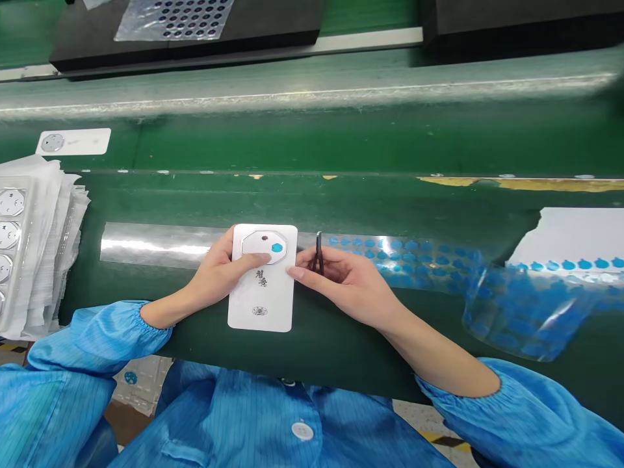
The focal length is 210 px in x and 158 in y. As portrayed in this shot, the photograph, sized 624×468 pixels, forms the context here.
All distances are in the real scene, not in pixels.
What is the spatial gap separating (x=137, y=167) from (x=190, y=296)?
12.46 inches

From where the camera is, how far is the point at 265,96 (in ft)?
1.22

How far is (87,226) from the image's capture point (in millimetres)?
237

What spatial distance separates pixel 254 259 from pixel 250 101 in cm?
37.7

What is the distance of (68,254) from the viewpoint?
0.21 metres

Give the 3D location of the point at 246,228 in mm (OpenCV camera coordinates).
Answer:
(-70, -9, 243)

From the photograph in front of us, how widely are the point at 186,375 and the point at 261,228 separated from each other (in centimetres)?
35.4

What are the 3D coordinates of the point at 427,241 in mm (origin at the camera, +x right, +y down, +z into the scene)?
(133, 13, 365)

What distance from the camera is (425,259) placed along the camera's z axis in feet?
1.22

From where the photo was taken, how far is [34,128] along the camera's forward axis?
0.748 feet

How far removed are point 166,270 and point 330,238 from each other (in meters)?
0.26

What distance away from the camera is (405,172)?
0.40m

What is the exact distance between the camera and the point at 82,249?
0.23 m

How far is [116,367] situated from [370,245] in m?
0.42

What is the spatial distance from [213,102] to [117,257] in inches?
15.97

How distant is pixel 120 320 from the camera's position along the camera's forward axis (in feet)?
0.60

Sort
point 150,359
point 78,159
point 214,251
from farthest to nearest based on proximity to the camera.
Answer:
point 150,359
point 78,159
point 214,251

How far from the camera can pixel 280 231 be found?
0.26 meters

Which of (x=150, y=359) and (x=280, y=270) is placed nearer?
(x=280, y=270)

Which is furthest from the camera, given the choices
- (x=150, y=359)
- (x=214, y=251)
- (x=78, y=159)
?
(x=150, y=359)

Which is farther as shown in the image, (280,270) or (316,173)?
(316,173)

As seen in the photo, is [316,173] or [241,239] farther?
[316,173]

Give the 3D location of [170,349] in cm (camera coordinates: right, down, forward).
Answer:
(-19.1, 23.1, 25.0)
